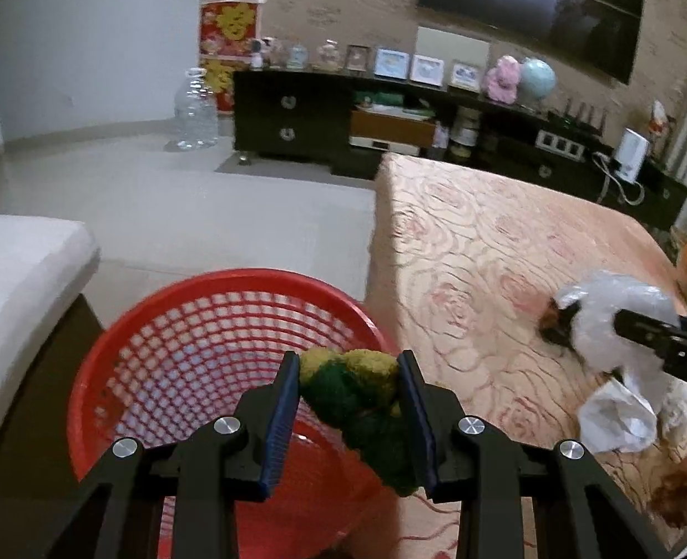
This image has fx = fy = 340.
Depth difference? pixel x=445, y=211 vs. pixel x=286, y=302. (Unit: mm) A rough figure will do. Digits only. 226
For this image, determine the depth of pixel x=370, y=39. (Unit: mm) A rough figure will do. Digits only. 1383
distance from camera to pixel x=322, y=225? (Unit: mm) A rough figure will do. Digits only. 1143
